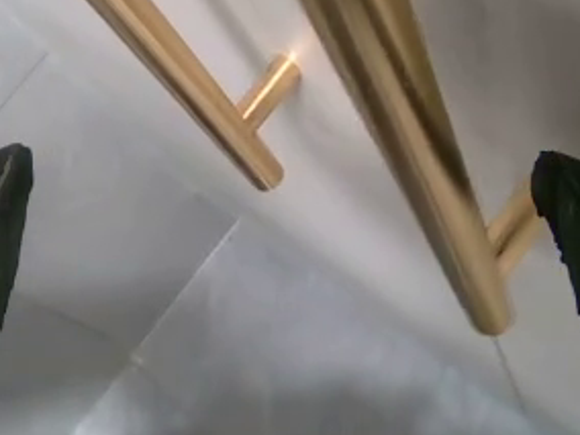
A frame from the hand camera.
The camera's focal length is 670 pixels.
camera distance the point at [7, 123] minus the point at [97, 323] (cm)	-22.5
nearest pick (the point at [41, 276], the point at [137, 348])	point at [41, 276]
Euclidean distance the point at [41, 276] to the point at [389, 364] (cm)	42.2
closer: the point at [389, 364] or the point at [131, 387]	point at [389, 364]
